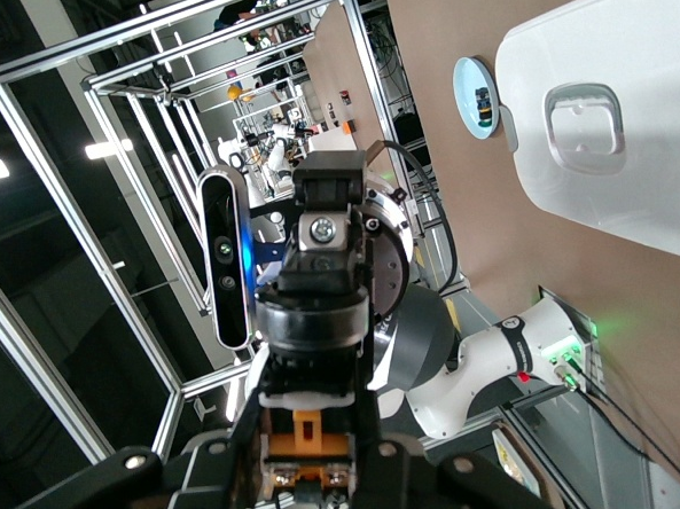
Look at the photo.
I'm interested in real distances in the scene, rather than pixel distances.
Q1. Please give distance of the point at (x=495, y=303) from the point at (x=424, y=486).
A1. 143.2 cm.

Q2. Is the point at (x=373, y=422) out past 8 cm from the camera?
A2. Yes.

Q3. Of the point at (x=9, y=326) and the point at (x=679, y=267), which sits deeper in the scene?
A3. The point at (x=9, y=326).

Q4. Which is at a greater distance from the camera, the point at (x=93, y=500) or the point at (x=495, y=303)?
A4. The point at (x=495, y=303).

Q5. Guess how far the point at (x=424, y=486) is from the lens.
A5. 10.9 cm.

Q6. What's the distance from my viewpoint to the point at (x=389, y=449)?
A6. 11.6 cm.

